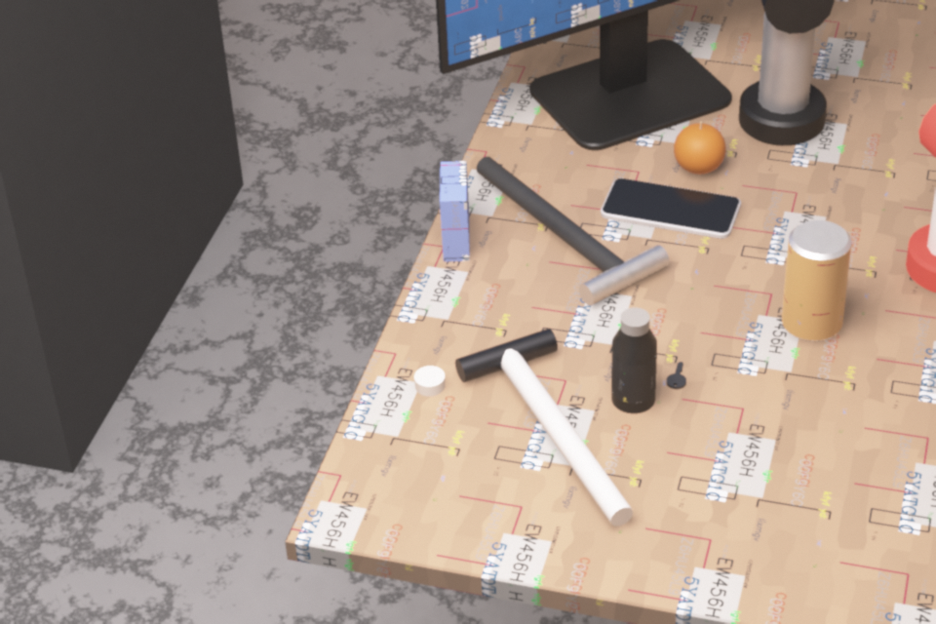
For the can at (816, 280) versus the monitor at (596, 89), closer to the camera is the can.
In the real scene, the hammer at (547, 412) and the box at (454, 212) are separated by 0.3 m, point to point.
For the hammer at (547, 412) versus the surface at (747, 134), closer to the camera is the hammer at (547, 412).
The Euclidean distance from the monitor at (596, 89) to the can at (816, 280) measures 0.5 m.
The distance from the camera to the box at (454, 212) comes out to 2.2 m.
